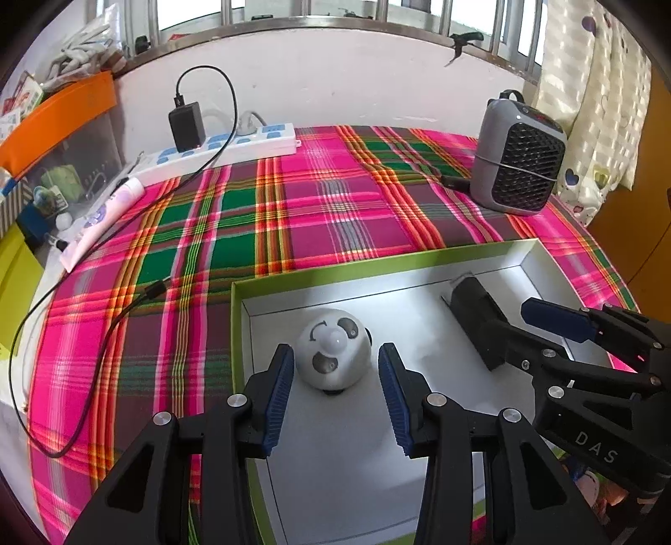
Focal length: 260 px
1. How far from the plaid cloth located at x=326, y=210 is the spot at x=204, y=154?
20.0 centimeters.
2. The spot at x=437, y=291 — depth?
17.7 centimeters.
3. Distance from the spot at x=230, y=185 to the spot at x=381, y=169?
17.8 centimeters.
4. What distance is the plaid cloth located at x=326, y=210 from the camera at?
23.3 centimeters.
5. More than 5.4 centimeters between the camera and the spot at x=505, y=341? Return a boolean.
True
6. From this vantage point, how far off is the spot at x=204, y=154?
27.8 centimeters.
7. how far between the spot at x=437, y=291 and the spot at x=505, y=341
7.0 centimeters.
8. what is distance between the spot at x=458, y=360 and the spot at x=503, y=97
29.4 centimeters.
